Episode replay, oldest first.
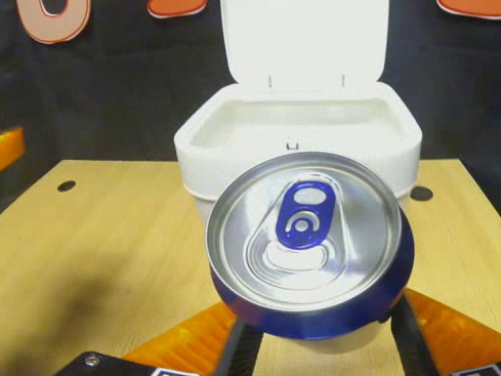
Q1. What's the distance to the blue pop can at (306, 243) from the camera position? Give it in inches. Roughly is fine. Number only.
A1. 4

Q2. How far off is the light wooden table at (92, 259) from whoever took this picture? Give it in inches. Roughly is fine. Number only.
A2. 19

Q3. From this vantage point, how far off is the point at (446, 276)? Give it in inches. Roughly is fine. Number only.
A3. 15

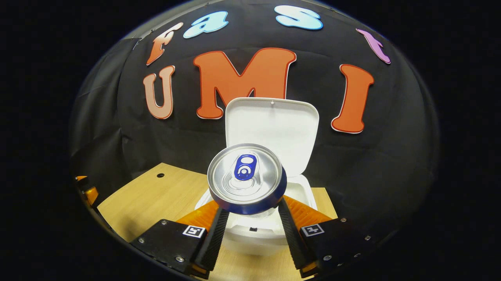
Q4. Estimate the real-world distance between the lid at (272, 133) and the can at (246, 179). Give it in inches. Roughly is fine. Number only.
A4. 6

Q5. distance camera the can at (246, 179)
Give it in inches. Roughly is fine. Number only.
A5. 4

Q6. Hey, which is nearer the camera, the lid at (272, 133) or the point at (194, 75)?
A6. lid at (272, 133)

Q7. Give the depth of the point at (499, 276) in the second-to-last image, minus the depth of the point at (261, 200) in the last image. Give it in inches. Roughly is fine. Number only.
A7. 10

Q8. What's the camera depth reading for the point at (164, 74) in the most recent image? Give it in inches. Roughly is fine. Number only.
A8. 14

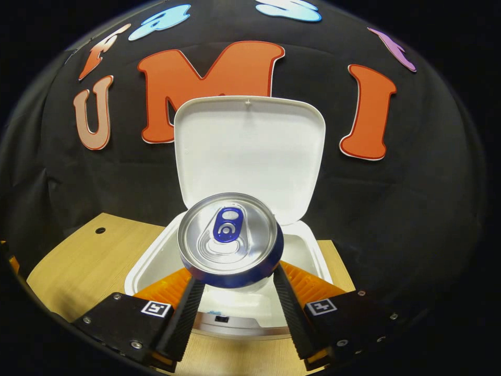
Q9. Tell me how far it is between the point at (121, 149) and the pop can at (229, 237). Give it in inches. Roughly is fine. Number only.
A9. 19

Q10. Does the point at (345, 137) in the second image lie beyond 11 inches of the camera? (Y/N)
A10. Y

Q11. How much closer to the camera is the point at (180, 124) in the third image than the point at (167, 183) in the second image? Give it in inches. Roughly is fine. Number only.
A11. 13

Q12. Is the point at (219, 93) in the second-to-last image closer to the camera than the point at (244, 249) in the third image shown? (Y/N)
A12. N

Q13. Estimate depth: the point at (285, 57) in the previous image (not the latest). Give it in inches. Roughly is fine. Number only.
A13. 11

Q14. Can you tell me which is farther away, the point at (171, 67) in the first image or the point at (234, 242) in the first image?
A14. point at (171, 67) in the first image

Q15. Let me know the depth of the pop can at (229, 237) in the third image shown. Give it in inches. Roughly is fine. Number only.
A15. 4

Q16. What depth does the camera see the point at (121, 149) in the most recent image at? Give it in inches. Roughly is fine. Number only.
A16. 15

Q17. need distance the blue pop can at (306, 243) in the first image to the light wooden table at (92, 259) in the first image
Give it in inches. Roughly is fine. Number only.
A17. 20

